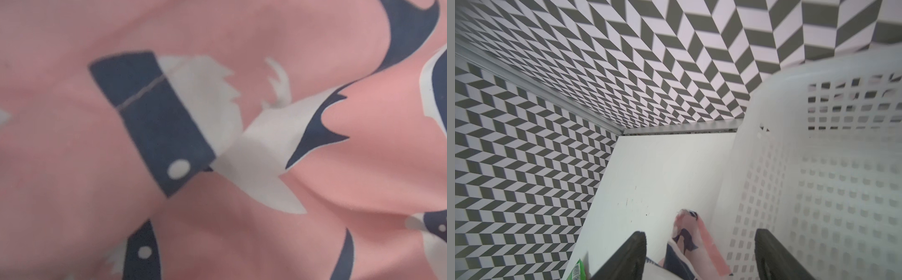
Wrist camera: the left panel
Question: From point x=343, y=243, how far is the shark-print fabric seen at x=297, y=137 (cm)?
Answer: 4.4 cm

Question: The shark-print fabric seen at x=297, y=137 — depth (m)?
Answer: 0.113 m

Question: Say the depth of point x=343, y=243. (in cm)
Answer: 10.9 cm

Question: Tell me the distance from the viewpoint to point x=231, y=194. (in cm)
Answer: 10.2 cm

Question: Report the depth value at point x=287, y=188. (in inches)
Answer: 4.3 in

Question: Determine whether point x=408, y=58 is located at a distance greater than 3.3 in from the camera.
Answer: yep

